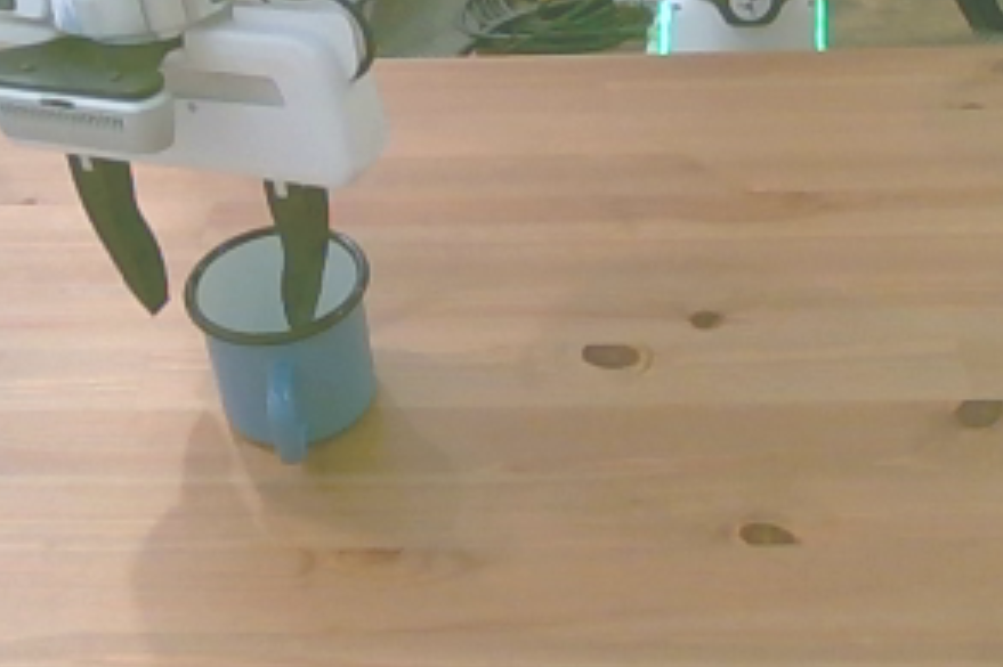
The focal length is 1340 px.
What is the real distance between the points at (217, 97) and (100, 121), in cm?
7.0
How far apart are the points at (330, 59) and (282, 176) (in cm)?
7.1
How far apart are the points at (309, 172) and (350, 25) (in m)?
0.072
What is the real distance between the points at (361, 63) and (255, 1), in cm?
5.2
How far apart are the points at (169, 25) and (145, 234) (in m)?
0.162
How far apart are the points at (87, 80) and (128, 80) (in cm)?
2.1
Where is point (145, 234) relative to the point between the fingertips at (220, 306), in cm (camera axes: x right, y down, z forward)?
-3.8, -3.7, -0.1
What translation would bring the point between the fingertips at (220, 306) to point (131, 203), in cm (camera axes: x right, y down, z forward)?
-4.1, -5.3, -1.5
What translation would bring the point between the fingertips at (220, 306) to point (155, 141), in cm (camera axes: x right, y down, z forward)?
-1.3, -8.3, -7.0
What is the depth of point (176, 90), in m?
0.595
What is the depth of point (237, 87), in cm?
58.5
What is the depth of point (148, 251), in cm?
68.9
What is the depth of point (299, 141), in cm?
58.5
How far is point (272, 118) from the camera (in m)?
0.583
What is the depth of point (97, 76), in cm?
61.0
